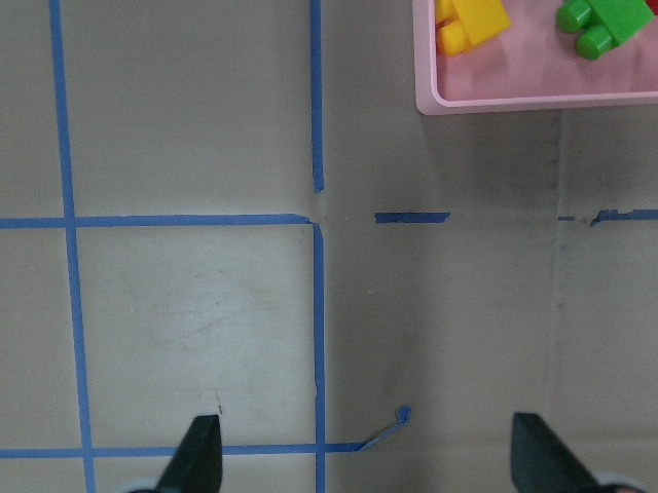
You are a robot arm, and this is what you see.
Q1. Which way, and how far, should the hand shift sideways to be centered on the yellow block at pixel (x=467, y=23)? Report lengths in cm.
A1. right 10.7

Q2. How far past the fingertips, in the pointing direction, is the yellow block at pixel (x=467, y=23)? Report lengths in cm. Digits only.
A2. 28.1

